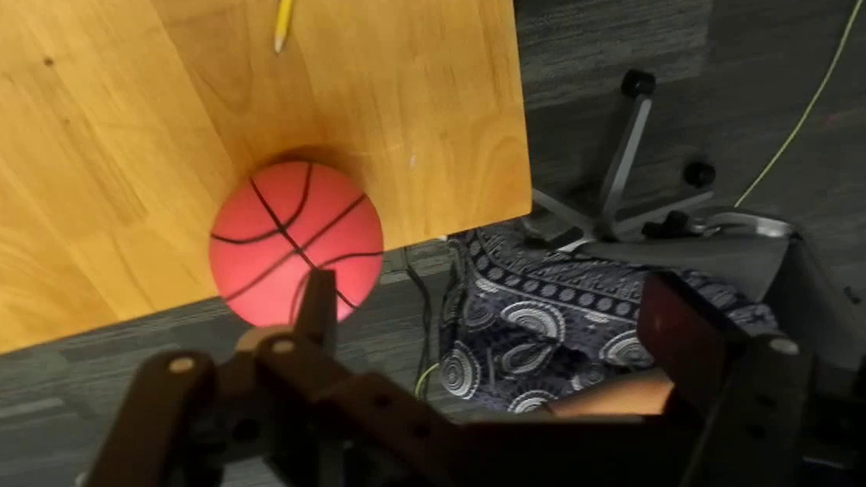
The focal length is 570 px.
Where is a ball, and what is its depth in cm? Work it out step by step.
Pixel: (296, 226)
Opposite edges: (209, 249), (381, 236)
Size in pixels = √((381 − 209)² + (249 − 236)²) = 172 px
True size ≈ 11.2 cm
Distance from the camera = focal length × true size / size in pixels = 570 × 11.2 / 172 = 37.1 cm
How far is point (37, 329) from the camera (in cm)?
50.0
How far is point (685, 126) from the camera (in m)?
1.60
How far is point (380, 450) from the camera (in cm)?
8.2
